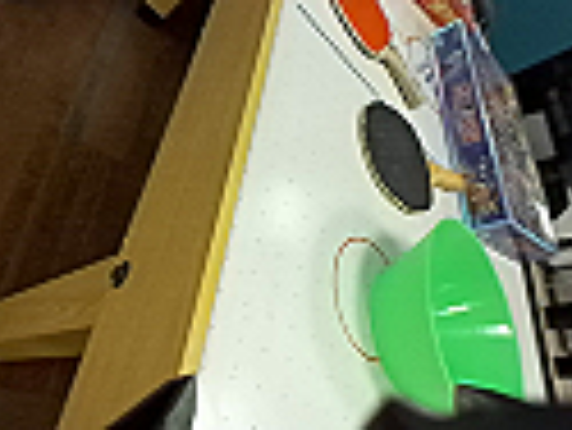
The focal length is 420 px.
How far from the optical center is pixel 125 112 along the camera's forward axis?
3.864ft

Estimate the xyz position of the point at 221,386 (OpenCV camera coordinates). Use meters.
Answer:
(-0.041, 0.110, 0.262)

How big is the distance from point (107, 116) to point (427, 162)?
35.52 inches

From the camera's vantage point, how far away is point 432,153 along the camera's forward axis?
0.652m

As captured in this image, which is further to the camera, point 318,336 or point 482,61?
point 482,61

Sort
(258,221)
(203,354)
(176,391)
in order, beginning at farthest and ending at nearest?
(258,221) > (203,354) > (176,391)

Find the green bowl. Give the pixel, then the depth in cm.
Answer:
(446,322), 48.7 cm

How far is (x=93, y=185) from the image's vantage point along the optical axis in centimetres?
104.6

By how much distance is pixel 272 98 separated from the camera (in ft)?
1.275

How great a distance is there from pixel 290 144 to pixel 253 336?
0.183m

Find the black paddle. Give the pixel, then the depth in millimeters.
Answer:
[395, 153], 538 millimeters

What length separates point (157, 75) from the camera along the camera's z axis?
130.5 cm

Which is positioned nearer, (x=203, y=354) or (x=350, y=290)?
(x=203, y=354)

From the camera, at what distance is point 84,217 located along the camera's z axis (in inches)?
39.50

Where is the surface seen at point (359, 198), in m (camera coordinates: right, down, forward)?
(0.079, -0.017, 0.456)

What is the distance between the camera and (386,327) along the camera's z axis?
376 mm

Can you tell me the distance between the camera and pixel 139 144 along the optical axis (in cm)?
118.1

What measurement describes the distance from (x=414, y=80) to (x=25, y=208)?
85.3cm

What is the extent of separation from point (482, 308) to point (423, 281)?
172 mm
